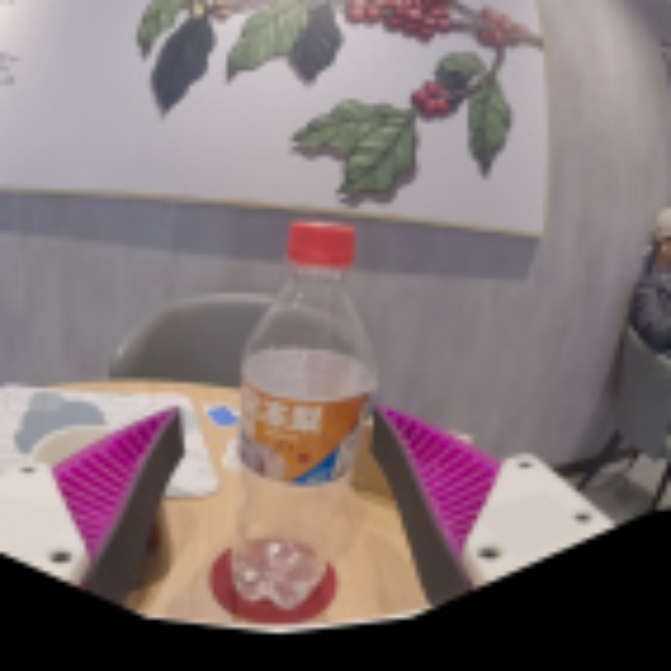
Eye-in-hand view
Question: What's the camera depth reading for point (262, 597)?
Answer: 23.0 cm

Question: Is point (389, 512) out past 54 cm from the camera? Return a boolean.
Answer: False

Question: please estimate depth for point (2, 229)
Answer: 114.7 cm

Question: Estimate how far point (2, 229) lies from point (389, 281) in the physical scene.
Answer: 144.2 cm

